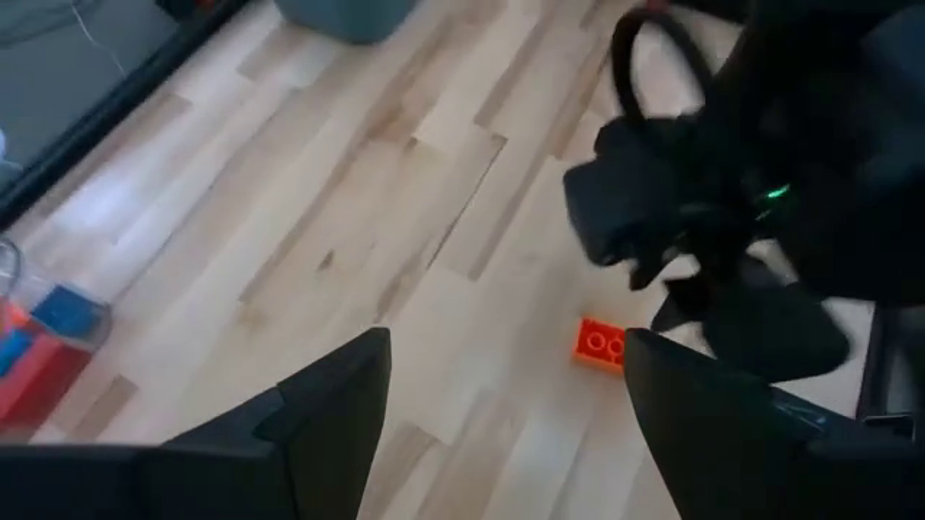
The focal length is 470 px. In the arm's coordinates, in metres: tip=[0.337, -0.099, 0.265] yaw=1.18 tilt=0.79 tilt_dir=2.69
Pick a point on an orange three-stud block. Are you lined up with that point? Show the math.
Orange three-stud block: at (599, 344)
Where the gripper would land if it went straight down: (459, 441)
Error right in the image ≈ 0.112 m
Error up in the image ≈ 0.074 m
Image right, in the arm's axes = (cos(yaw), sin(yaw)) = (cos(1.18), sin(1.18)) = (0.381, 0.925)
Image up, in the arm's axes = (-sin(yaw), cos(yaw)) = (-0.925, 0.381)
Move = error right · image right + error up · image up = 0.112 · (0.381, 0.925) + 0.074 · (-0.925, 0.381) = (-0.026, 0.132) m
New position = tip + move = (0.337, -0.099) + (-0.026, 0.132) = (0.311, 0.033) m
Length of the move = √((-0.026)² + 0.132²) = 0.135 m
Lined up (within 0.02 m)? 0.135 ≥ 0.02, so no
